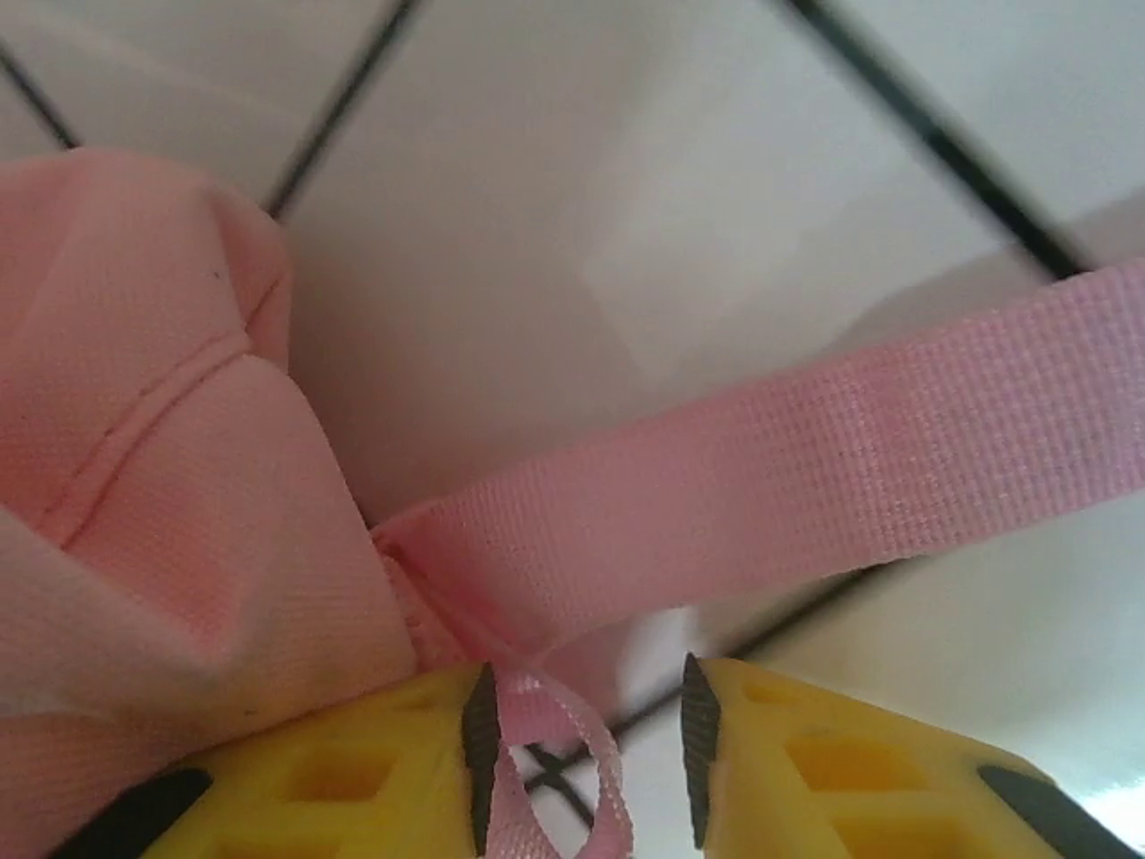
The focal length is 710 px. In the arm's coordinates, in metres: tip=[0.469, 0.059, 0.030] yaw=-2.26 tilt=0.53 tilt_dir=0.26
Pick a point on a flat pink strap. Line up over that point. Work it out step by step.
Flat pink strap: at (805, 484)
Going straight down, the gripper lands at: (628, 651)
Gap right in the picture ≈ 0.025 m
Gap up in the picture ≈ 0.030 m
Picture right, in the arm's axes = (cos(yaw), sin(yaw)) = (cos(-2.26), sin(-2.26)) = (-0.636, -0.772)
Picture up, in the arm's axes = (-sin(yaw), cos(yaw)) = (0.772, -0.636)
Move = gap right × picture right + gap up × picture up = 0.025 × (-0.636, -0.772) + 0.030 × (0.772, -0.636) = (0.007, -0.038) m
New position = tip + move = (0.469, 0.059) + (0.007, -0.038) = (0.476, 0.021) m
Length of the move = √(0.007² + (-0.038)²) = 0.039 m
Lined up to begin with (within 0.02 m)? 0.039 ≥ 0.02, so no
